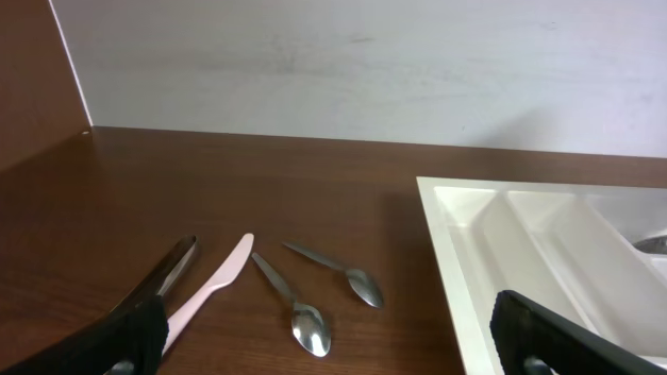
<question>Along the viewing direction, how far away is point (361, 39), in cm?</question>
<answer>About 53.8 cm</answer>
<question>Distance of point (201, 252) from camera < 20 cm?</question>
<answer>No</answer>
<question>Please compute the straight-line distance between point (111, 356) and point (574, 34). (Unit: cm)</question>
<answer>About 64.2 cm</answer>
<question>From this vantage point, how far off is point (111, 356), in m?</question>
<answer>About 0.072 m</answer>
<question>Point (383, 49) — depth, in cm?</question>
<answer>About 54.2 cm</answer>
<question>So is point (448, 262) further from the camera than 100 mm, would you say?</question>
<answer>Yes</answer>
